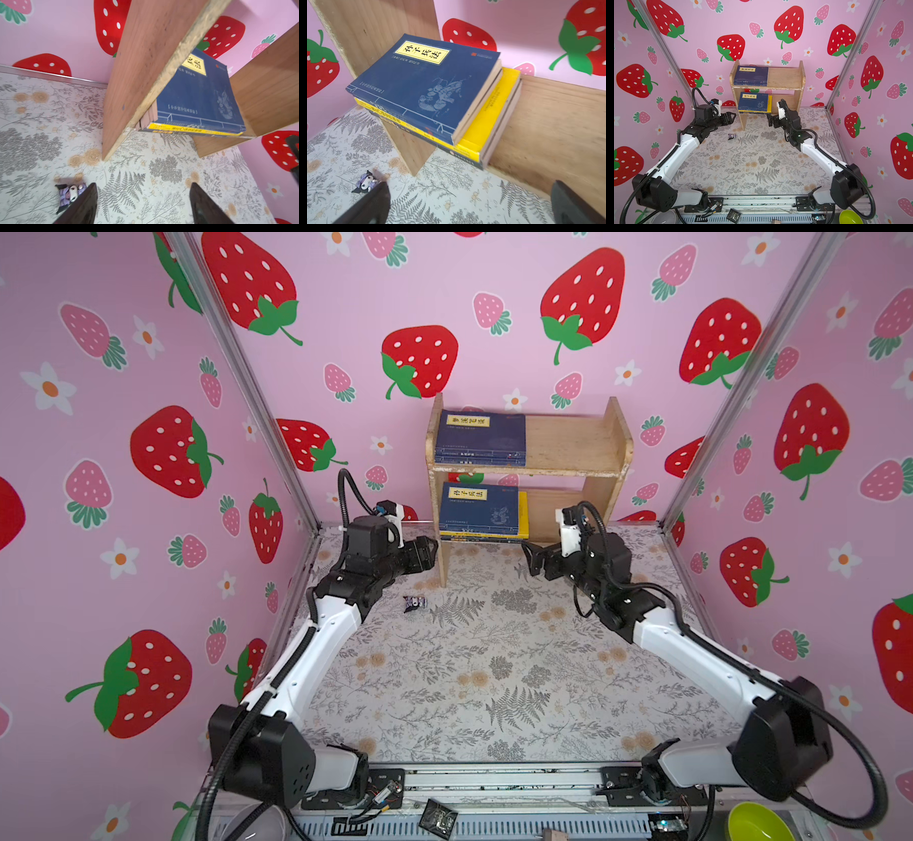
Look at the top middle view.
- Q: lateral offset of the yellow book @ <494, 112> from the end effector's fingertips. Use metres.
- right: 0.031 metres
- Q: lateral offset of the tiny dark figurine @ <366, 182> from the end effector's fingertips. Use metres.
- left: 0.240 metres
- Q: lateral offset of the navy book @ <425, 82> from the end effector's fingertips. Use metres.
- left: 0.055 metres
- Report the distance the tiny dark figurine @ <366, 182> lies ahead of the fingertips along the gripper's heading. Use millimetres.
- 202 millimetres
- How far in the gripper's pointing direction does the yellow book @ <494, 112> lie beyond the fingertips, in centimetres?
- 10.5 centimetres
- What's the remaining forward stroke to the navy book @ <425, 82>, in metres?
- 0.139 metres
